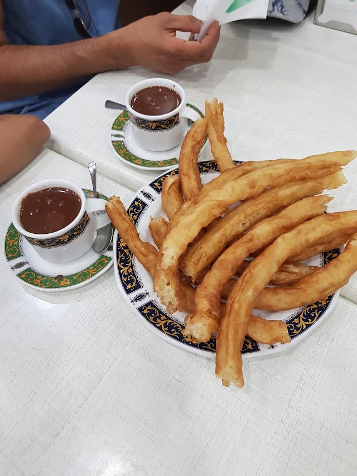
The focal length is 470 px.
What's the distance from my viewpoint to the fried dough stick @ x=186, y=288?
21.0 in
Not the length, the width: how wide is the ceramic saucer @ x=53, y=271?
5.4 in
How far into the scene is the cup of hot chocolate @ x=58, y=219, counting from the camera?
22.6 in
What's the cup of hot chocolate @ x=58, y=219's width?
4.0 in
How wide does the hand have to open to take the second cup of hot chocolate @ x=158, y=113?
3.7 in
